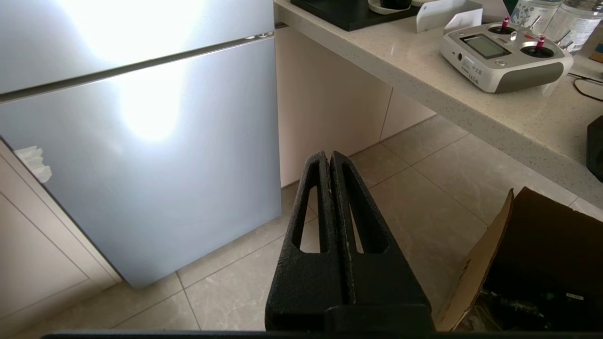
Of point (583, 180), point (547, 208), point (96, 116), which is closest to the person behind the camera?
point (583, 180)

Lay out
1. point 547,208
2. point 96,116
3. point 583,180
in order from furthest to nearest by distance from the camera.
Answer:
point 547,208 → point 96,116 → point 583,180

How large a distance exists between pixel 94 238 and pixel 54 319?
45.4 cm

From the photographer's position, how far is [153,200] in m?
0.871

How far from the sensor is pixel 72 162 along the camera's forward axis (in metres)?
0.683

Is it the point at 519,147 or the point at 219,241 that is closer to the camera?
the point at 519,147

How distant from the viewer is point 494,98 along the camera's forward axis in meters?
0.488

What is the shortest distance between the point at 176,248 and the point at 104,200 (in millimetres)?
332

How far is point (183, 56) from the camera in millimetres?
691

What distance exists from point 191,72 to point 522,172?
157.9 cm

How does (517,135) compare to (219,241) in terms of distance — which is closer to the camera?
(517,135)

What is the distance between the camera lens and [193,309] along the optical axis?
105.8cm

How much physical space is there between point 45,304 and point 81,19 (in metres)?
0.933

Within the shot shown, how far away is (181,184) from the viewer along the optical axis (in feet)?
2.931

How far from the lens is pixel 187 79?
72.0 cm

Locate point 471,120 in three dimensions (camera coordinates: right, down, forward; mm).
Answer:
(268, -79, 481)

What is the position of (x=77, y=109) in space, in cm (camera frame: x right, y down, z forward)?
(-46.1, -12.5, 62.7)

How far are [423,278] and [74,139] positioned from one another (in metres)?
1.161

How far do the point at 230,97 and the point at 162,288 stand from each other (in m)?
0.758

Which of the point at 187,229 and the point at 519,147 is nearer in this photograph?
the point at 519,147

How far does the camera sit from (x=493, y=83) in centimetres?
47.6

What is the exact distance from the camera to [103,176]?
0.743 metres

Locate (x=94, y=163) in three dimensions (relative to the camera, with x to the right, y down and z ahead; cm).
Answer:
(-48.3, -1.6, 71.2)
